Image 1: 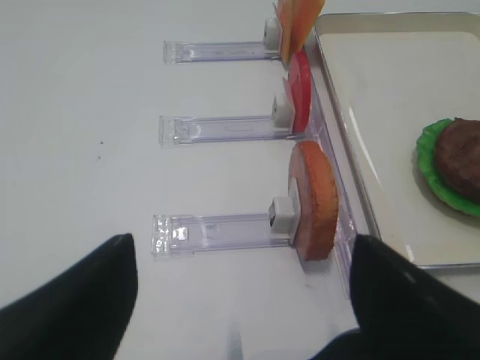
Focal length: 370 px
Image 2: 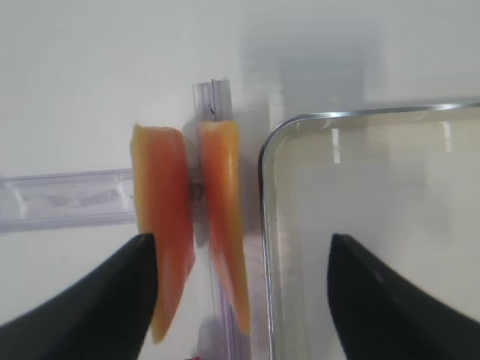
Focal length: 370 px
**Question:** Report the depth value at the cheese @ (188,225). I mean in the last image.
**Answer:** Roughly 8.3 inches from the viewpoint.

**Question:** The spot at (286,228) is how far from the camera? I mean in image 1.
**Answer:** That's 12.6 inches.

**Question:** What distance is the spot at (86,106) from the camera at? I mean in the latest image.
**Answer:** I'd estimate 9.0 inches.

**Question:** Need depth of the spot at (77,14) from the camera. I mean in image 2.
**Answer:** 8.7 inches from the camera.

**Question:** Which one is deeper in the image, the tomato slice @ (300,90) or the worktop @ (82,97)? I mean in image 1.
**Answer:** The worktop is farther.

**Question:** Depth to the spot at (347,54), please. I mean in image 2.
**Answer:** Close to 8.7 inches.

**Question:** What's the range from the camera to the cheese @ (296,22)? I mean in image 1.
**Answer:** Roughly 17.1 inches from the viewpoint.

